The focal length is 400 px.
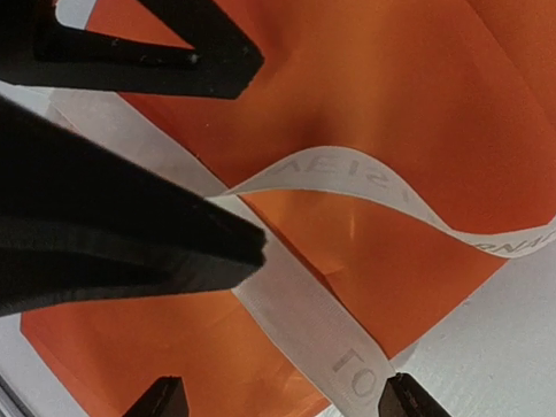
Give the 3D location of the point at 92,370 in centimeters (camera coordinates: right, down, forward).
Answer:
(-9.0, 7.9, 16.7)

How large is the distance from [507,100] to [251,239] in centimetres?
10.2

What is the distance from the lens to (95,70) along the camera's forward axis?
9.7cm

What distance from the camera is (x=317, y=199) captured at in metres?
0.135

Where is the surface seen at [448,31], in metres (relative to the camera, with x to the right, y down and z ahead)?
(0.056, -0.058, 0.113)

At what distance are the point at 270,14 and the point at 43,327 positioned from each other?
199 millimetres

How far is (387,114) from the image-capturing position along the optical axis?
0.125 m

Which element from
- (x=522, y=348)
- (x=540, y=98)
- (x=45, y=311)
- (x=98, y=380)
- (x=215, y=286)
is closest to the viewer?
(x=215, y=286)

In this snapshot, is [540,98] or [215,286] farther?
[540,98]

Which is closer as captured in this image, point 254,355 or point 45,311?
point 254,355

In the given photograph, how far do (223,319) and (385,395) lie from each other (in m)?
0.072

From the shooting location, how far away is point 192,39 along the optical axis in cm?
9.1

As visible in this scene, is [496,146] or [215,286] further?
[496,146]

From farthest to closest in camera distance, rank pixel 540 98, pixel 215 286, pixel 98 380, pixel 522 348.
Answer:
1. pixel 98 380
2. pixel 522 348
3. pixel 540 98
4. pixel 215 286

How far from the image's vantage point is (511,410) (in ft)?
0.466

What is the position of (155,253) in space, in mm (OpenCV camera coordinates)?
(-17, 6, 54)

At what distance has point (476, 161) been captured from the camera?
12.0cm

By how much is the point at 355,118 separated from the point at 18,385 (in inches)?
12.48

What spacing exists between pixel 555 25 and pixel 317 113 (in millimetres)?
95

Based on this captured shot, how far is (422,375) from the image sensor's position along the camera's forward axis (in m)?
0.157

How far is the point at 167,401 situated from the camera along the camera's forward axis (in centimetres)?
7.8

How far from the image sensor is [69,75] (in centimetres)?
9.7

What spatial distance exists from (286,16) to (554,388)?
0.193m
